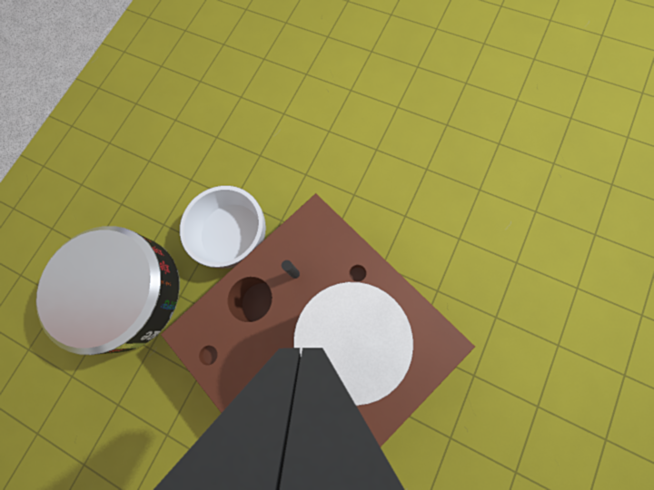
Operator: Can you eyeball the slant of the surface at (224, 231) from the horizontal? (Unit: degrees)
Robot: 0 deg.
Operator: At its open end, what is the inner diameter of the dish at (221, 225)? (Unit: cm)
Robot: 5 centimetres.
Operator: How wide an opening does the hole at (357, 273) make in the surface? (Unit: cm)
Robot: 1 centimetre.
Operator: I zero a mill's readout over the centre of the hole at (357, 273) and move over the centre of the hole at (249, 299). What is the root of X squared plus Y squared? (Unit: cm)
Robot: 7 centimetres.
